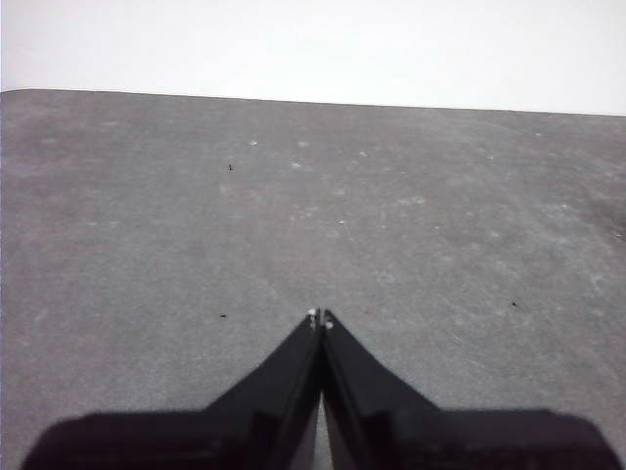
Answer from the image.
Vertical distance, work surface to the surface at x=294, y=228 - 0.000 metres
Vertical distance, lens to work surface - 0.219 metres
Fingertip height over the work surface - 0.126 metres
